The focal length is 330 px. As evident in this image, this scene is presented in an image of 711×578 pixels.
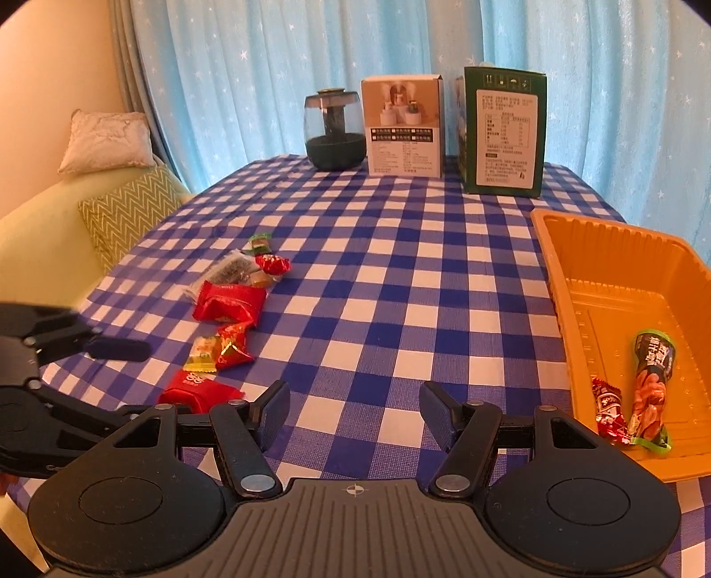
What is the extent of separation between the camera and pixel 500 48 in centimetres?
56.5

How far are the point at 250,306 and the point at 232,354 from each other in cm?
5.6

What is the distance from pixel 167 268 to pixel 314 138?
409 mm

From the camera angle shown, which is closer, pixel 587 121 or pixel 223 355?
pixel 223 355

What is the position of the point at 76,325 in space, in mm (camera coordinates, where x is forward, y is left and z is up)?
(172, 194, -13)

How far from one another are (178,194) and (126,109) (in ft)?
2.209

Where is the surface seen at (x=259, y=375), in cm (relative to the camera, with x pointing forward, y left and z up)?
(25.5, 7.6, -5.4)

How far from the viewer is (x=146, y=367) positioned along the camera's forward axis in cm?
26.9

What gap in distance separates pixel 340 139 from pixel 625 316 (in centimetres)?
58.9

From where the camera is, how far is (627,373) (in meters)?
0.204

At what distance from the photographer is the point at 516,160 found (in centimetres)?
42.9

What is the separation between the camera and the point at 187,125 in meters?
1.164

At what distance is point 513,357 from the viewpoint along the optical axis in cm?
24.0

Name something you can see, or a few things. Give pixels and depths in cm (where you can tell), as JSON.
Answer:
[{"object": "small red candy", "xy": [611, 411], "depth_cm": 16.4}, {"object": "dark tube snack", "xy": [651, 387]}, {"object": "orange tray", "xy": [551, 248], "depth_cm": 23.6}, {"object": "red packet", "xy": [195, 389], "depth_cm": 21.6}, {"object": "green box", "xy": [504, 131], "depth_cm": 40.5}, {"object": "white box", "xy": [402, 126], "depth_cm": 51.4}]

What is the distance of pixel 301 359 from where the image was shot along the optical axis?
264 millimetres

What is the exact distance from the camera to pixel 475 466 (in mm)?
61

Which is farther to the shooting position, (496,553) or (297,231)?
(297,231)

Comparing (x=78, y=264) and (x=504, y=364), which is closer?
(x=504, y=364)
